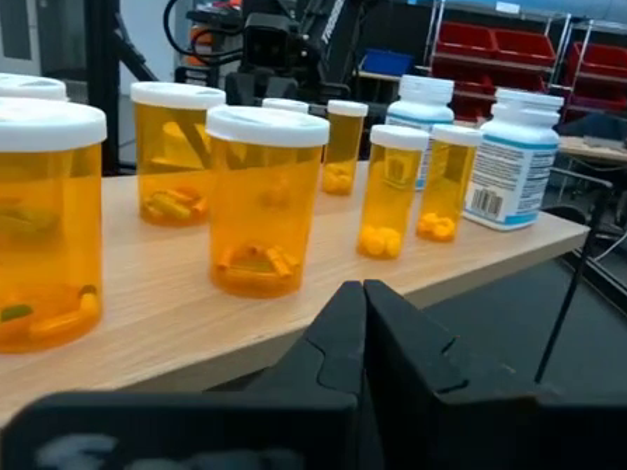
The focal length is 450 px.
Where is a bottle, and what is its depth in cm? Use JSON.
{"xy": [518, 148], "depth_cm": 26.4}
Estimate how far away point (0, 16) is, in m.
4.09
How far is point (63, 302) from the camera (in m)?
0.13
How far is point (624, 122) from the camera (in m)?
3.03
